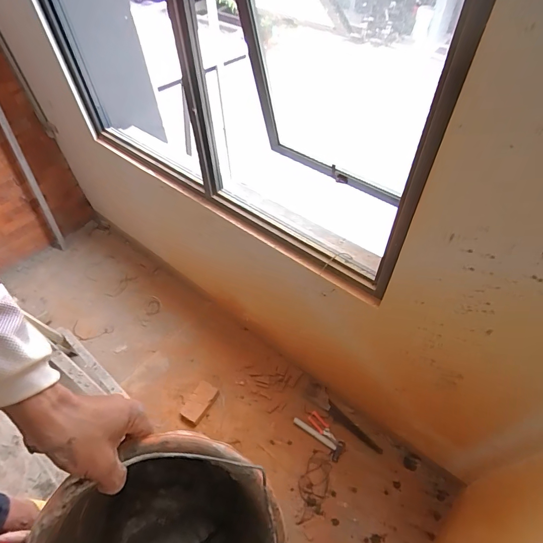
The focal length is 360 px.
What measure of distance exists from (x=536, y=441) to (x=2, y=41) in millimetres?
2565

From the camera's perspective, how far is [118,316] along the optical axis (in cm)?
213.3

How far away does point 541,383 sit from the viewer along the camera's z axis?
0.913 metres

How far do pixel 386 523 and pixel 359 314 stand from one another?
931 mm

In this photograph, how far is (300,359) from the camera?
1.880 meters

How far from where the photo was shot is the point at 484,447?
1.200 meters

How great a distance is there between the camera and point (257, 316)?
1.944 meters

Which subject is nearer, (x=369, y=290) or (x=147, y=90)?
(x=369, y=290)

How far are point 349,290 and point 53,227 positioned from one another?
2109mm

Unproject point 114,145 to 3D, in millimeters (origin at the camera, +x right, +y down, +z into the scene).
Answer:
(-749, -600, 1740)

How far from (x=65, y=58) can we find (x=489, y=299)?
70.62 inches

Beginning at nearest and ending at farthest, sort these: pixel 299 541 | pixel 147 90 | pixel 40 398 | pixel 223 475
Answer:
pixel 40 398, pixel 223 475, pixel 299 541, pixel 147 90

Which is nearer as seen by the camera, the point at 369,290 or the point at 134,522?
the point at 134,522

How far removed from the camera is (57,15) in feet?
4.518

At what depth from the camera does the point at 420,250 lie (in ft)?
3.047

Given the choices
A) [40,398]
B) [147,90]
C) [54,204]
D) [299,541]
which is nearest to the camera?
[40,398]

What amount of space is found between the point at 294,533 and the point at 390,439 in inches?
22.25

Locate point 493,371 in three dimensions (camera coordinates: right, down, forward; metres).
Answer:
(0.608, 0.275, 0.997)

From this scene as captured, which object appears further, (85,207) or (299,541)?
(85,207)

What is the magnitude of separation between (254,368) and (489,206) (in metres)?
1.446

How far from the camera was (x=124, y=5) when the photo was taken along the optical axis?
1560mm

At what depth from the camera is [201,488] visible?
1.662ft

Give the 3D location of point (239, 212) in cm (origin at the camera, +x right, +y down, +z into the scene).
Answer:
(-12.3, -22.7, 139.9)
